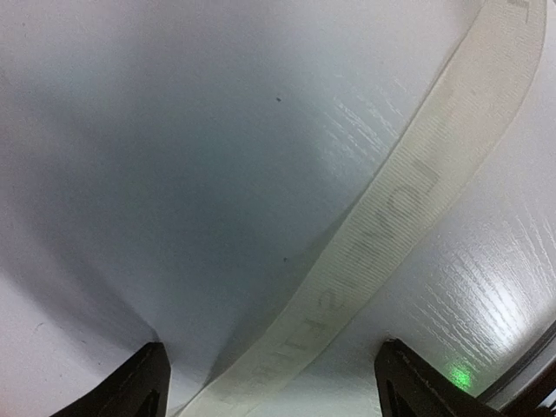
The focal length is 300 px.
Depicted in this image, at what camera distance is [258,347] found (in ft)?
0.302

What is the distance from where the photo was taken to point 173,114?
0.069 m

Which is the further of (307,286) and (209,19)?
(307,286)

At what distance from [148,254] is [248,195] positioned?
0.112ft

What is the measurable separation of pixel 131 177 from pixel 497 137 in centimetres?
10.6

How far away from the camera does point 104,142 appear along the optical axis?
71 mm

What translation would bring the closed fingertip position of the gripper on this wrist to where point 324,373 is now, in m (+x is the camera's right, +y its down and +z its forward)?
(0.017, 0.008, 0.003)

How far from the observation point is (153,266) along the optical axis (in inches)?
3.23

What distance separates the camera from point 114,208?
0.251 feet

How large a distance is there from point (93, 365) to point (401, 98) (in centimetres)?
14.5

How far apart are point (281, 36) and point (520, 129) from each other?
0.079 metres

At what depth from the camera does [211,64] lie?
6.6 cm

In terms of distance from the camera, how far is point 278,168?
0.242ft

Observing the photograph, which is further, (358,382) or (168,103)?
(358,382)

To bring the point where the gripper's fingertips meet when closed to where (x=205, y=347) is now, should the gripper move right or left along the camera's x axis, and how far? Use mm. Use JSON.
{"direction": "left", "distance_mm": 25}

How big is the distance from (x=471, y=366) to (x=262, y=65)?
0.144 m

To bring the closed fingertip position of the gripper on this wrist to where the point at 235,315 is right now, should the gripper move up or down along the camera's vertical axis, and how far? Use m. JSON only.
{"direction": "up", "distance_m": 0.018}

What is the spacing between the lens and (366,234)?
80 mm

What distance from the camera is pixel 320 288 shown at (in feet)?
0.278

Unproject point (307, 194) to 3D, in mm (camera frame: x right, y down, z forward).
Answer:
(9, -4, 76)

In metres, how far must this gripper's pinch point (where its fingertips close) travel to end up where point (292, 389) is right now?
0.019

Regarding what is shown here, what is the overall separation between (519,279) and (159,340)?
0.136 m

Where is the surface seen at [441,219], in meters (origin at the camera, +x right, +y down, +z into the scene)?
(0.050, 0.003, 0.079)

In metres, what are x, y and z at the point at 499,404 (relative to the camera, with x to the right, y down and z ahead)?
(0.121, 0.104, 0.102)

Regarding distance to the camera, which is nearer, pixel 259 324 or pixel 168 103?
pixel 168 103
